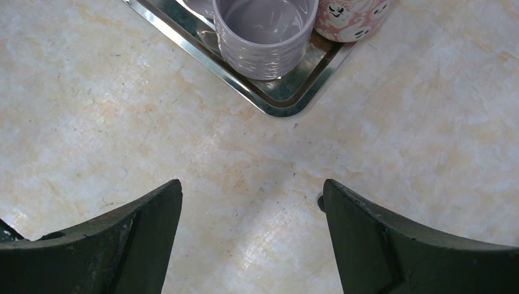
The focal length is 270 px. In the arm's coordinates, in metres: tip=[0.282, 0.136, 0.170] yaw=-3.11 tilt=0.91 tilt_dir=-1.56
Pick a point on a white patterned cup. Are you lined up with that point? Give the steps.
White patterned cup: pixel (264, 27)
Where the gripper would land if lowered straight down: (252, 172)
Gap right in the picture ≈ 0.012 m
Gap up in the picture ≈ 0.169 m
Picture right, in the arm's axes = (cos(yaw), sin(yaw)) = (cos(-3.11), sin(-3.11)) = (-1.000, -0.032)
Picture up, in the arm's axes = (-sin(yaw), cos(yaw)) = (0.032, -1.000)
Move = gap right × picture right + gap up × picture up = 0.012 × (-1.000, -0.032) + 0.169 × (0.032, -1.000) = (-0.007, -0.169) m
New position = tip + move = (0.282, 0.136) + (-0.007, -0.169) = (0.275, -0.033) m
Length of the move = √((-0.007)² + (-0.169)²) = 0.169 m
Lined up (within 0.02 m)? 0.169 ≥ 0.02, so no
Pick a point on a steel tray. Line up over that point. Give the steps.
Steel tray: pixel (281, 96)
Where the gripper would land if lowered straight down: (252, 172)
Gap right in the picture ≈ 0.034 m
Gap up in the picture ≈ 0.088 m
Picture right, in the arm's axes = (cos(yaw), sin(yaw)) = (cos(-3.11), sin(-3.11)) = (-1.000, -0.032)
Picture up, in the arm's axes = (-sin(yaw), cos(yaw)) = (0.032, -1.000)
Move = gap right × picture right + gap up × picture up = 0.034 × (-1.000, -0.032) + 0.088 × (0.032, -1.000) = (-0.031, -0.089) m
New position = tip + move = (0.282, 0.136) + (-0.031, -0.089) = (0.251, 0.047) m
Length of the move = √((-0.031)² + (-0.089)²) = 0.094 m
Already lined up (within 0.02 m)? 0.094 ≥ 0.02, so no
